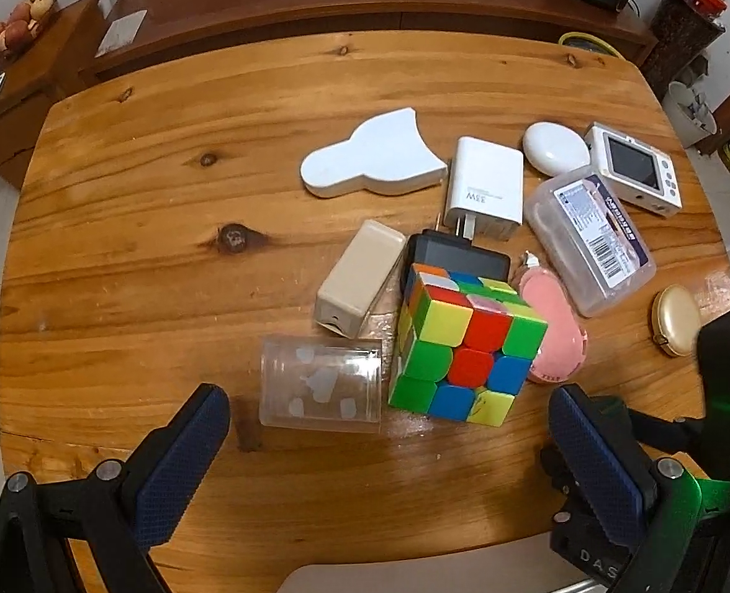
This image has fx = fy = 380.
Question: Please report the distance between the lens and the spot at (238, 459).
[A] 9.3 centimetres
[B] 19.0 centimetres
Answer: B

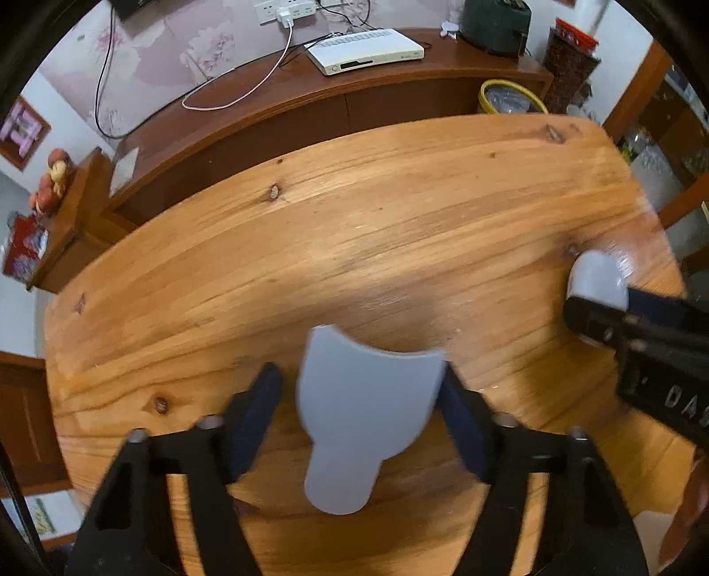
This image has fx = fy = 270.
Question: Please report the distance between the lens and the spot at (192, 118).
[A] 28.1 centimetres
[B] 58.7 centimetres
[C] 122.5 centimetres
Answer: B

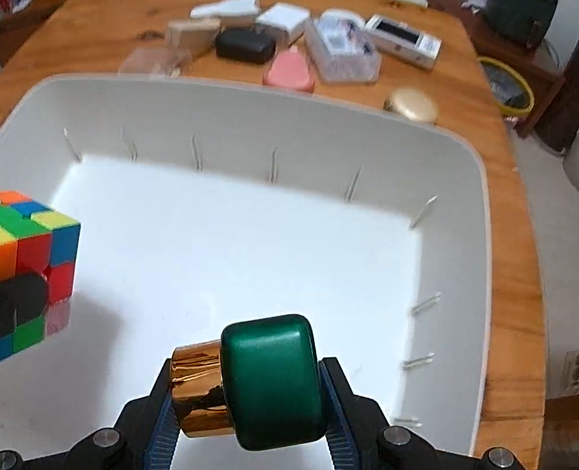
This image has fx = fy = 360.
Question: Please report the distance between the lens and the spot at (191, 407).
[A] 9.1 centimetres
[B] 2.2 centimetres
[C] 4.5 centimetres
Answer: A

